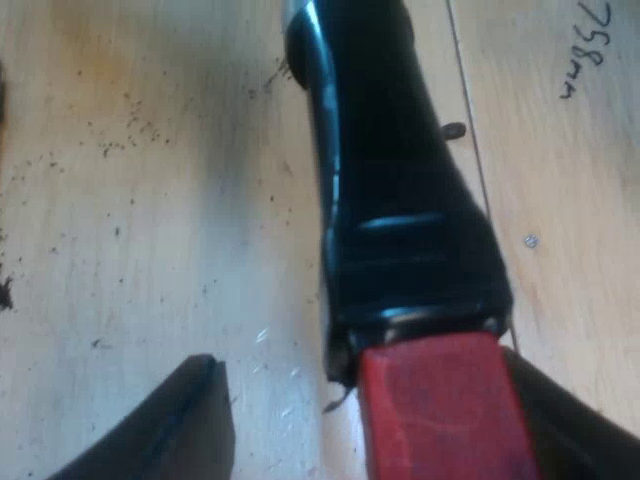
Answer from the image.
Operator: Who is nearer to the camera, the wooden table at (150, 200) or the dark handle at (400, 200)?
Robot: the dark handle
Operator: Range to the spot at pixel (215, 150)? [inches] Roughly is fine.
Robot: 12 inches
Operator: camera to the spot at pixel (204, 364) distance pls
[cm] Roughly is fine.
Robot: 11 centimeters
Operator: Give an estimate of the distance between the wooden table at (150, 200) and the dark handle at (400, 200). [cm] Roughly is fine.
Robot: 22 centimeters
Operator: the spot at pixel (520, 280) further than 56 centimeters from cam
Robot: no
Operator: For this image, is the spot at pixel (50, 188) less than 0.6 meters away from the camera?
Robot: yes
